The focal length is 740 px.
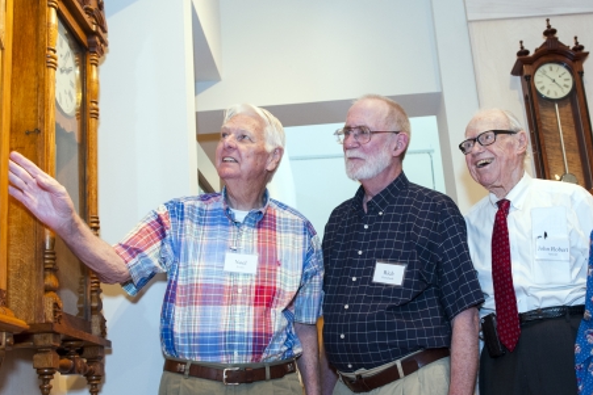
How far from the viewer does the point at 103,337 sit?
235 cm

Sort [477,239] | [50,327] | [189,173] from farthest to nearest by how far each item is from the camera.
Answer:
[189,173]
[477,239]
[50,327]

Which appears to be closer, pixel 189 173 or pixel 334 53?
pixel 189 173

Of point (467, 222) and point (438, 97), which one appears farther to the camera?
point (438, 97)

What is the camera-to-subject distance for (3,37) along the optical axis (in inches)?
69.8

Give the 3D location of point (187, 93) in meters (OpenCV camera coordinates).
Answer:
(-0.41, -0.39, 2.86)

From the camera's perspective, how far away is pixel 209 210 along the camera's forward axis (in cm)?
221

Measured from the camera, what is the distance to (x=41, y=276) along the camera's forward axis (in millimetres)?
1933

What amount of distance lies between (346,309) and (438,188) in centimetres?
466

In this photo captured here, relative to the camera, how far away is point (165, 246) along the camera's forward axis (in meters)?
2.14

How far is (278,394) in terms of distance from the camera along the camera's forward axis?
6.54 ft

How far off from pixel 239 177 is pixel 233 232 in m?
0.17

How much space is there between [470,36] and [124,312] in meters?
2.22

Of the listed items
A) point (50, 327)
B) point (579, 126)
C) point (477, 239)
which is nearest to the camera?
point (50, 327)

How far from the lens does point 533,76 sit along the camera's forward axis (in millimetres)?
3469

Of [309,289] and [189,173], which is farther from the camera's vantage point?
[189,173]

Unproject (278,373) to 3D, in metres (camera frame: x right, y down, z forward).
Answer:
(-0.05, 0.49, 2.02)

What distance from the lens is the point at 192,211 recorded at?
2.20 meters

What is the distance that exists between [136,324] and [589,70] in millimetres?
2458

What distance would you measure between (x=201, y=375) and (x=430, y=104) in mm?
2406

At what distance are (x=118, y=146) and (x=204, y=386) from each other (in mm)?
1181

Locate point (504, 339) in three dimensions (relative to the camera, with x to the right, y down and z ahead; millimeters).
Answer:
(564, 385, 1958)

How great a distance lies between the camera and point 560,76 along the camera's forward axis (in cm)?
346
